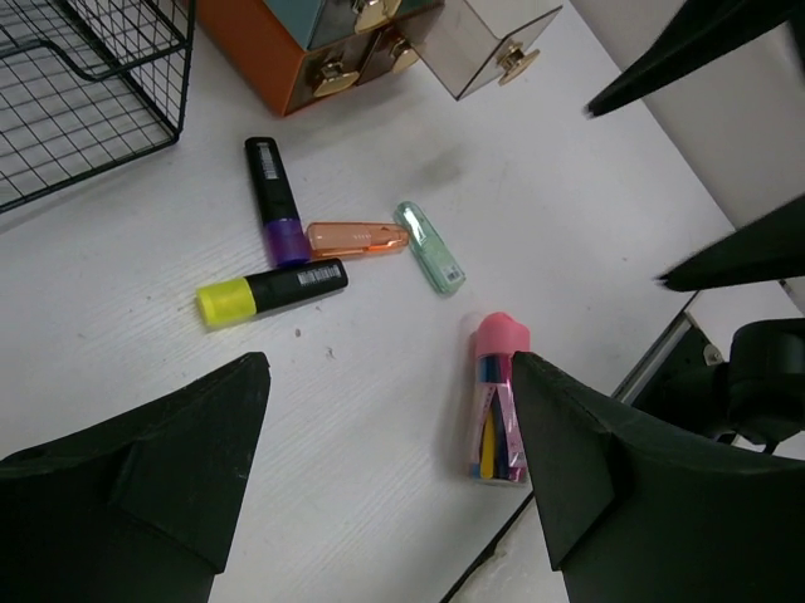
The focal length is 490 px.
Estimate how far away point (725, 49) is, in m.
0.139
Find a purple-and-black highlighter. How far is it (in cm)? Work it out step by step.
Position in the image: (289, 245)
Opposite edges: (258, 206), (292, 196)
Size in pixels = √((292 - 258)² + (206 - 196)²) = 35 px
Real size ≈ 2.5 cm
Depth = focal length · real size / size in pixels = 490 · 2.5 / 35 = 35.0 cm
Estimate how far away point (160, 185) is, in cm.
33.9
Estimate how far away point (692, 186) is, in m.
0.626
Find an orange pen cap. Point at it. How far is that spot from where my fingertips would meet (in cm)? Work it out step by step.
Where the fingertips would meet: pixel (386, 362), depth ≈ 14.9 cm
Orange pen cap: pixel (333, 239), depth ≈ 36.9 cm
Forward = object depth - fingertip depth = 36.9 - 14.9 = 22.0 cm
Right of the fingertips ≈ -4.8 cm
Down from the fingertips ≈ -6.8 cm
Distance = √(forward² + right² + down²) = √(22.0² + (-4.8)² + (-6.8)²) = 23.5 cm
